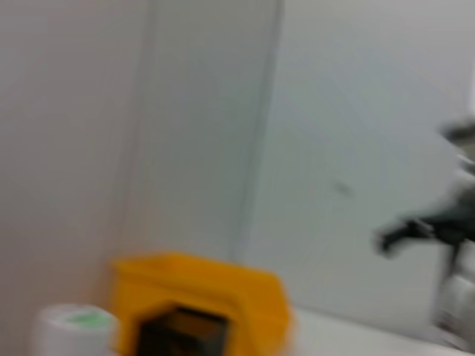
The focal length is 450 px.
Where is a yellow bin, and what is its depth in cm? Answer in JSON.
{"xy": [243, 302], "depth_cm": 51.4}
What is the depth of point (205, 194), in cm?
79.2
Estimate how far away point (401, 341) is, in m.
0.825
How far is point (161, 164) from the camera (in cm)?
67.5
